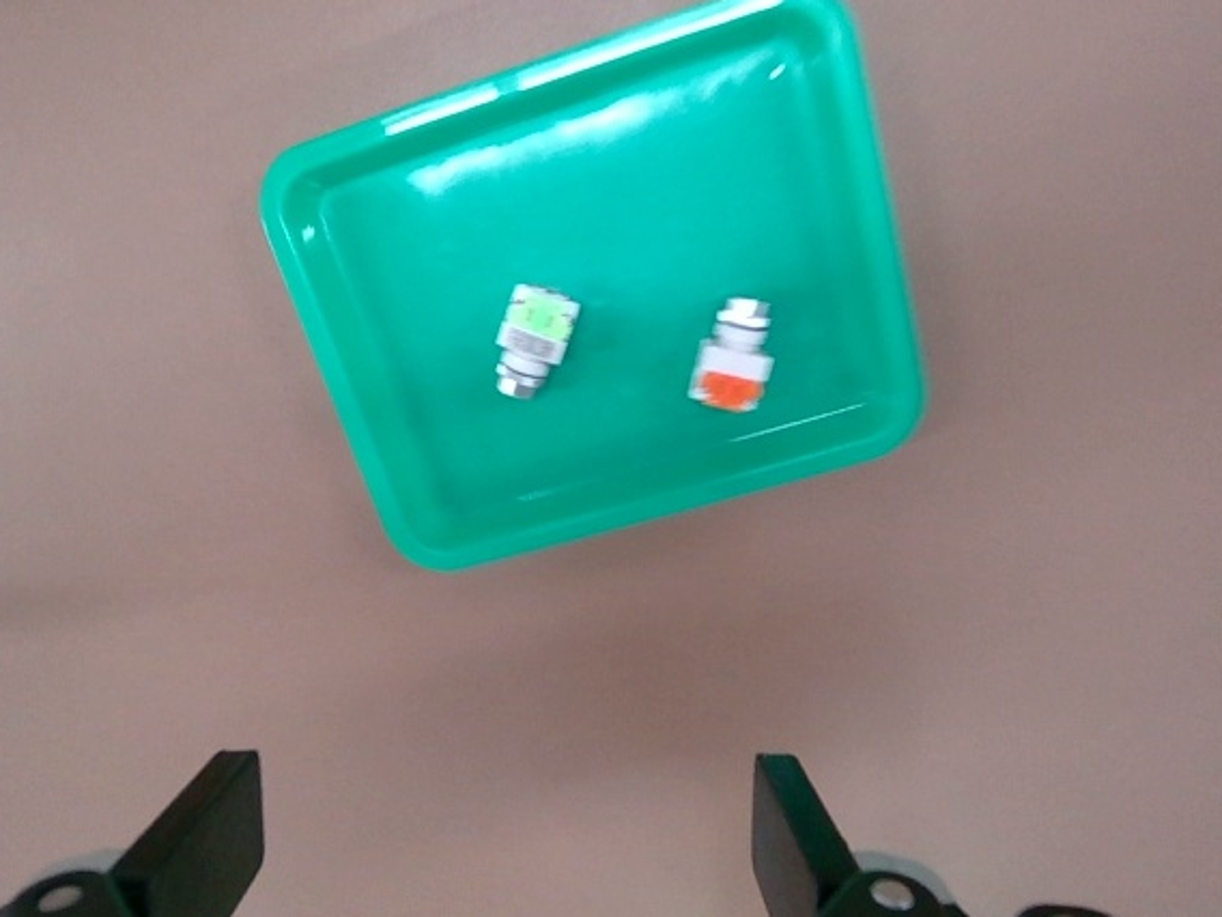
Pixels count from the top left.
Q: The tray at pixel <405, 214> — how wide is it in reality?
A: I'd estimate 33.2 cm.
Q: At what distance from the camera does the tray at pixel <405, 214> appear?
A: Close to 48.5 cm.
